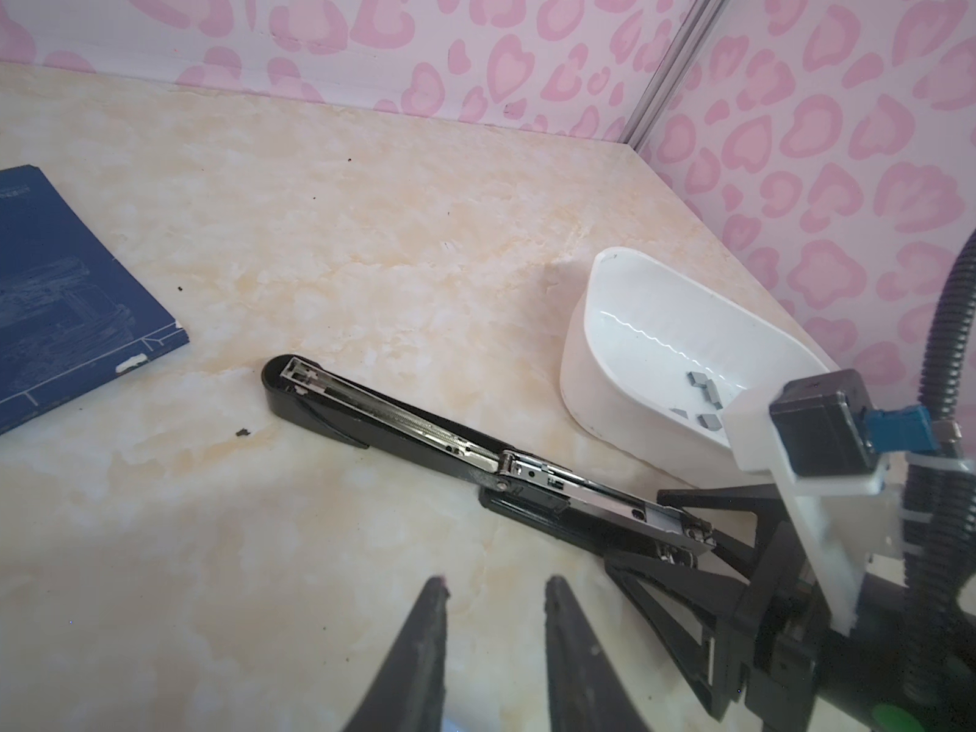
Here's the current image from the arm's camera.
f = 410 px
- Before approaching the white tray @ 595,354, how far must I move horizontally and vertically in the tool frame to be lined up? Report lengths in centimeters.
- right by 6.8 centimeters, then down by 2.5 centimeters
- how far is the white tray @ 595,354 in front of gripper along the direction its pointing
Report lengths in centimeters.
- approx. 17.6 centimeters
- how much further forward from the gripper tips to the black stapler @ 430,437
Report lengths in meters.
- approx. 0.135 meters
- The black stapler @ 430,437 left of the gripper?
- yes
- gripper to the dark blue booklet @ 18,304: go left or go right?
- left
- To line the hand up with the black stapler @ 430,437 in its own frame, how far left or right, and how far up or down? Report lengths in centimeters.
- left by 3.4 centimeters, then down by 5.4 centimeters
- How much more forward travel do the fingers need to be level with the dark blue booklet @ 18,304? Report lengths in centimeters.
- approx. 14.0 centimeters
